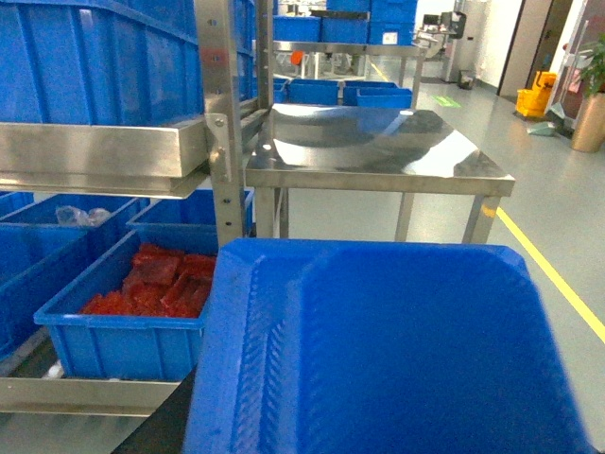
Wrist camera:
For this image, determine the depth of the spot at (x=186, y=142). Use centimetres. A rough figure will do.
56cm, roughly.

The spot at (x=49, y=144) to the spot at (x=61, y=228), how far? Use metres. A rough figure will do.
Straight line: 0.75m.

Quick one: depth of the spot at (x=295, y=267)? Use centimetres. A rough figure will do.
Close to 9cm.

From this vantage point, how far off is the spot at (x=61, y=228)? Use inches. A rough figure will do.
Somewhere near 45in.

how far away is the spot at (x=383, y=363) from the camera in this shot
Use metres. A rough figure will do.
That's 0.07m.

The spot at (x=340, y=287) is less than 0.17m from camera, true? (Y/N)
Y

